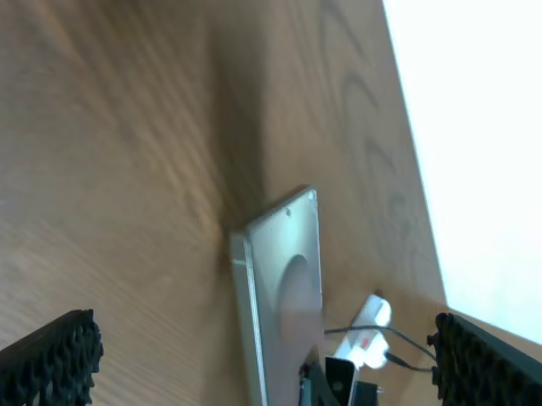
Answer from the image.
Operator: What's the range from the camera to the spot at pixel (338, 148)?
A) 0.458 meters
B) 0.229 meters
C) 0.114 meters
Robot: A
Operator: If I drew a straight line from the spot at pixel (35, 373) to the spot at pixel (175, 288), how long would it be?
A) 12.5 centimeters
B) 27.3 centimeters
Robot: B
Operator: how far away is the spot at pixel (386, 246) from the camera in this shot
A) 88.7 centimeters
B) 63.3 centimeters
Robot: B
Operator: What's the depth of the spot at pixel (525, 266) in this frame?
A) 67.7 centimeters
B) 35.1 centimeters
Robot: A
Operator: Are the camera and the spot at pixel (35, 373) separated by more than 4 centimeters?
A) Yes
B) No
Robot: A
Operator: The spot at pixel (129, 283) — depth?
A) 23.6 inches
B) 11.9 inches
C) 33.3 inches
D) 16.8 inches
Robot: B
